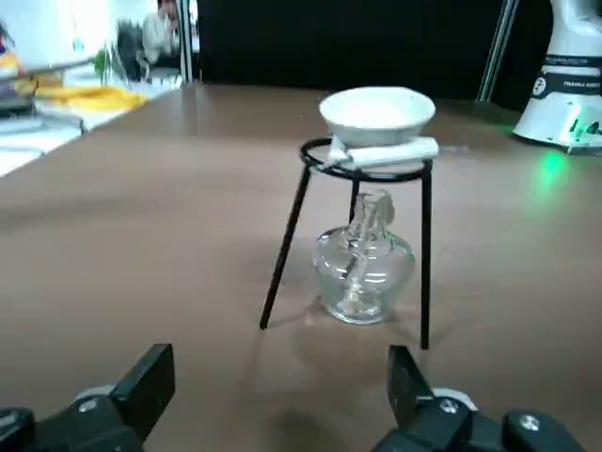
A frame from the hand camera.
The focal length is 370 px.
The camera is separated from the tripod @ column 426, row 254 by 9.8 in.
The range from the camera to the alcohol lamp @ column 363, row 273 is 10.2 in.
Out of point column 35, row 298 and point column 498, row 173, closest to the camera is point column 35, row 298.
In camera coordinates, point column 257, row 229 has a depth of 15.6 in.
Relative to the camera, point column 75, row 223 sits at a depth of 15.1 in.
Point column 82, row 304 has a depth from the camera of 10.8 in.
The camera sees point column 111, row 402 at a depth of 3.9 in.
